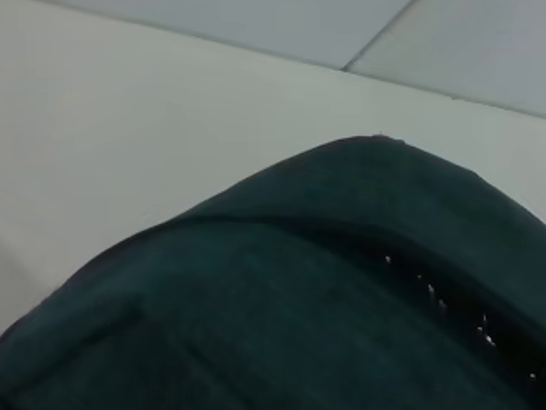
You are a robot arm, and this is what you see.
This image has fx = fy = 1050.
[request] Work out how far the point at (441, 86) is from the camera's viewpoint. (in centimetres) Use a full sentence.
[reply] The camera sees the point at (441, 86) at a depth of 60.7 centimetres.
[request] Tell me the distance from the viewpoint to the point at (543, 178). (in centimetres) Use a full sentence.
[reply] The point at (543, 178) sits 63.1 centimetres from the camera.
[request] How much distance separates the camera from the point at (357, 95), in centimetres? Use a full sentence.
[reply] The camera is separated from the point at (357, 95) by 56.6 centimetres.
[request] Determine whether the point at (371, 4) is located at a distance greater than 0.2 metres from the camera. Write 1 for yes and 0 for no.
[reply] 1
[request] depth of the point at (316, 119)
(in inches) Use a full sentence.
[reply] The range from the camera to the point at (316, 119) is 21.1 inches.
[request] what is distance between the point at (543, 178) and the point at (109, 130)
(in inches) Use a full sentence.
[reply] Taking depth into account, the point at (543, 178) and the point at (109, 130) are 11.7 inches apart.
